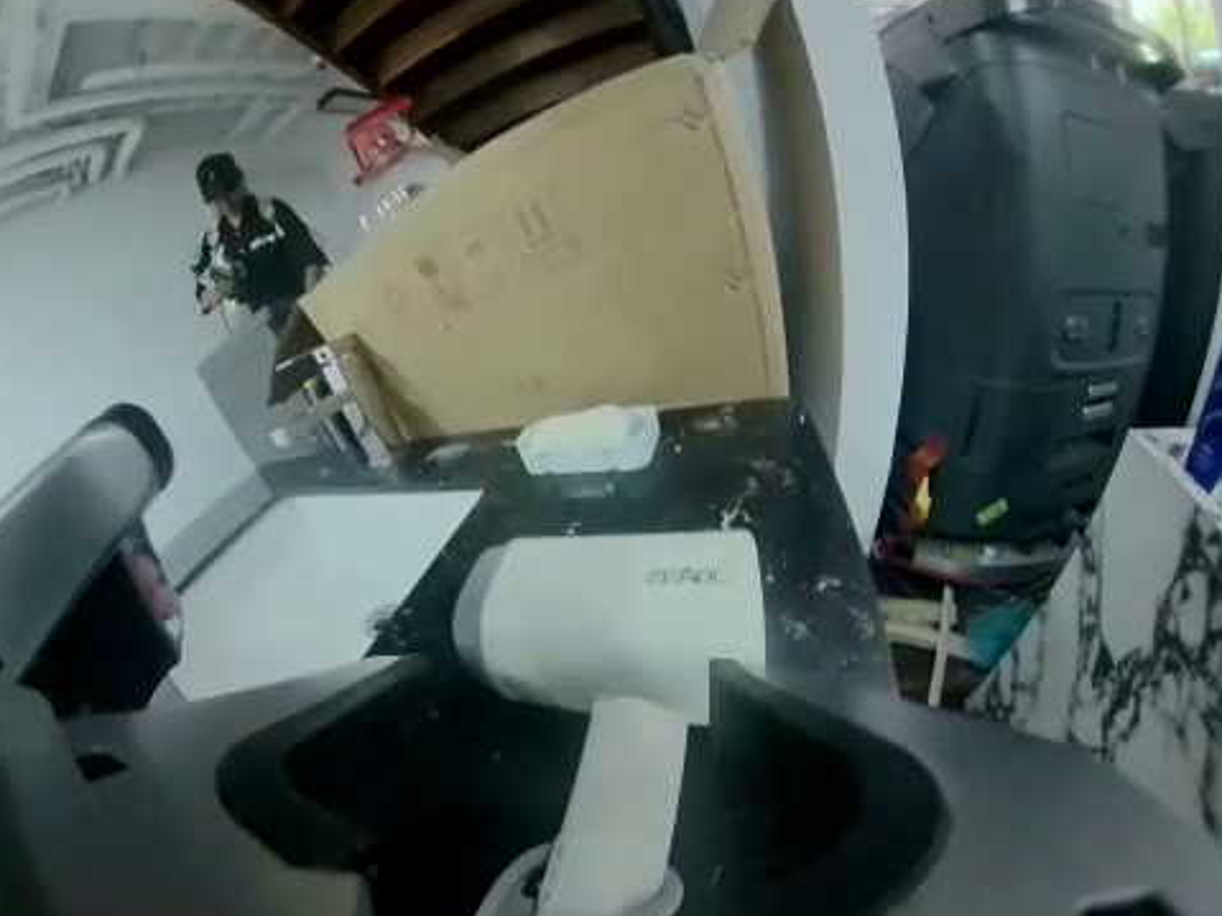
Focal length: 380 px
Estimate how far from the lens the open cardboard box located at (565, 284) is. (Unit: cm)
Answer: 32.2 centimeters
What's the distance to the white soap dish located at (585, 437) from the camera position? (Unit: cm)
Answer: 32.9 centimeters
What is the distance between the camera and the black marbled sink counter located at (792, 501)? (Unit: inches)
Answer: 9.0 inches
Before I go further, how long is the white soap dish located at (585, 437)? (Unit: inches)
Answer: 5.1 inches
